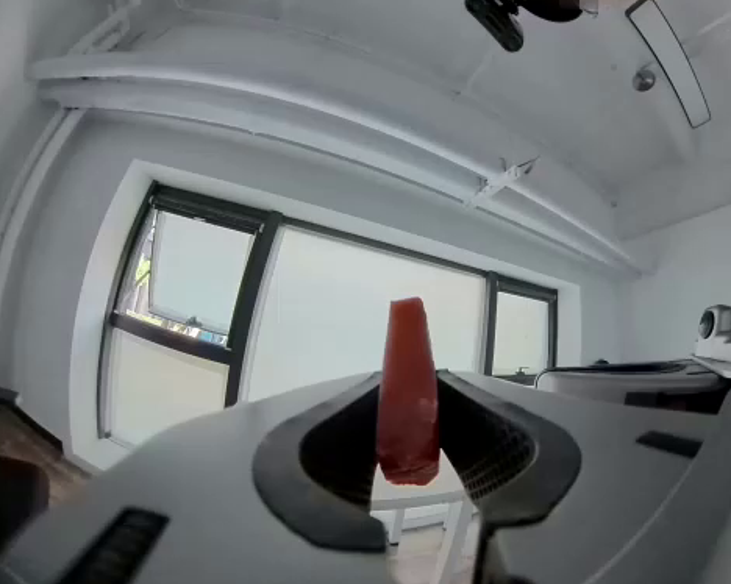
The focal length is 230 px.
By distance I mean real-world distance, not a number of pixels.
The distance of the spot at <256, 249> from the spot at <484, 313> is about 1.68 meters.
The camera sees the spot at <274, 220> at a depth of 1.40 meters.
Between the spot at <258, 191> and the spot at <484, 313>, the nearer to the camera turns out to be the spot at <258, 191>.
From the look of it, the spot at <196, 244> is 1.43 meters from the camera.
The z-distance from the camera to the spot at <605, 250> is 1.35 meters.
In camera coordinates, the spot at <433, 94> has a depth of 1.37 meters.
